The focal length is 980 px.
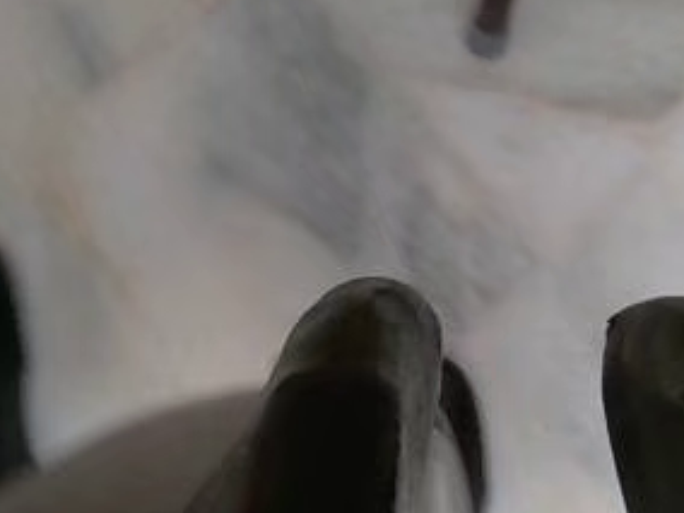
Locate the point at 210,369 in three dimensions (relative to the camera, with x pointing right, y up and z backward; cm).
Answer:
(-8.4, -7.4, -64.1)

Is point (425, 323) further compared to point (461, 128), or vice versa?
point (461, 128)

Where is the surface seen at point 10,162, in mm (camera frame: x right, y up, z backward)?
(-213, 60, -658)

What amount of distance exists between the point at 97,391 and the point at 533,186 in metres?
0.311

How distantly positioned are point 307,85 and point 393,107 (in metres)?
0.057

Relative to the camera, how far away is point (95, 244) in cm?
65.1

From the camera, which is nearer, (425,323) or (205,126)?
(425,323)

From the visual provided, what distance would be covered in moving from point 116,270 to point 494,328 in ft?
0.809

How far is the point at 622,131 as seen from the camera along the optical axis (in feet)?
1.959

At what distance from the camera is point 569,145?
60.2 cm

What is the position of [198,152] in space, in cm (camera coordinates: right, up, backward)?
(-9.1, 6.6, -63.9)

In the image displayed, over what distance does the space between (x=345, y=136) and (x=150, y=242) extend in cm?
14.3

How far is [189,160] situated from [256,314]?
108 millimetres

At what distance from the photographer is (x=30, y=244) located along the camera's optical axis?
2.158ft

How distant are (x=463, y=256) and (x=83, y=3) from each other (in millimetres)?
293

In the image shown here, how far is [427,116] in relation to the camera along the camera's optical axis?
2.016ft

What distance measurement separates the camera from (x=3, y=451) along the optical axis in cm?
64.9

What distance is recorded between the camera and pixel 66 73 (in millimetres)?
651

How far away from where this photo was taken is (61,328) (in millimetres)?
656

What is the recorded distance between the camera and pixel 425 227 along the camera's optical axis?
0.616 m
